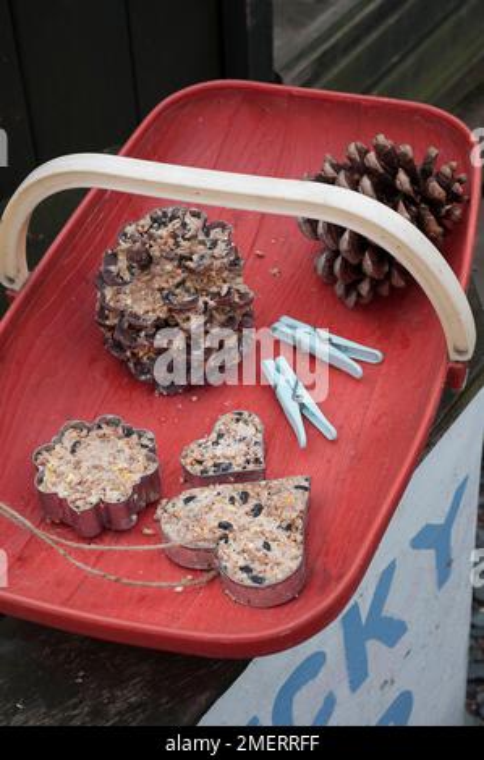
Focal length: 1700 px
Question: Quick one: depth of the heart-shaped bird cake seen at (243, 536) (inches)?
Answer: Close to 41.4 in.

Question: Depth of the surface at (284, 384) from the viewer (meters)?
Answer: 1.180 m.

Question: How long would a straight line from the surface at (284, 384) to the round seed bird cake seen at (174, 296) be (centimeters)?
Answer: approx 9.8 cm

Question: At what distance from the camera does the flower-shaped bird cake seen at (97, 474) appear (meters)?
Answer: Close to 1.096 m.

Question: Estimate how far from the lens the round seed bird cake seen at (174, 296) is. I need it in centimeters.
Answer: Its depth is about 117.7 cm.

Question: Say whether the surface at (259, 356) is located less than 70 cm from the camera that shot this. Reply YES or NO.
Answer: NO.

